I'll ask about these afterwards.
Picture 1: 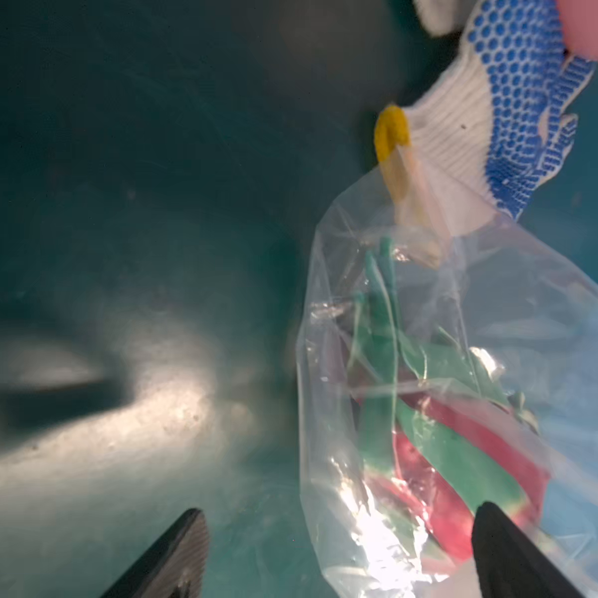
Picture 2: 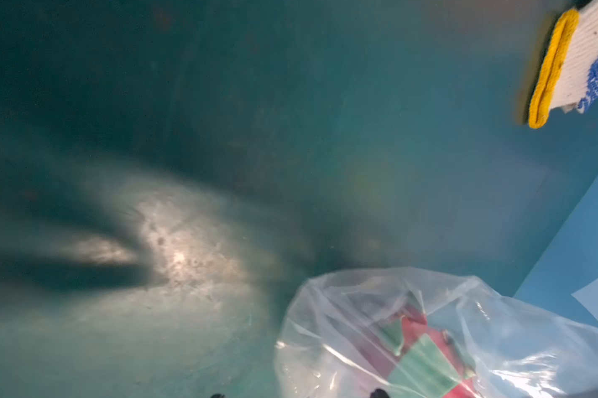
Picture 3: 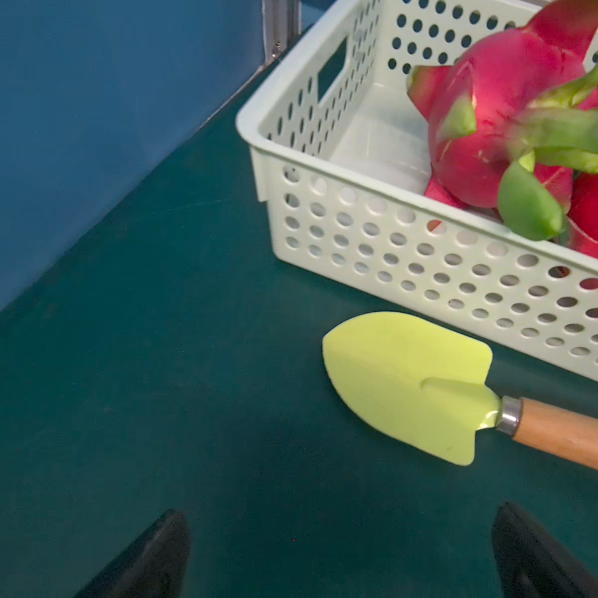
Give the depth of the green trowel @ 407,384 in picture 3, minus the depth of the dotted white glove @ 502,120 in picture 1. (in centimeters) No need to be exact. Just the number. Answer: 5
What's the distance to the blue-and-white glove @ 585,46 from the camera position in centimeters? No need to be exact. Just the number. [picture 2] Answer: 20
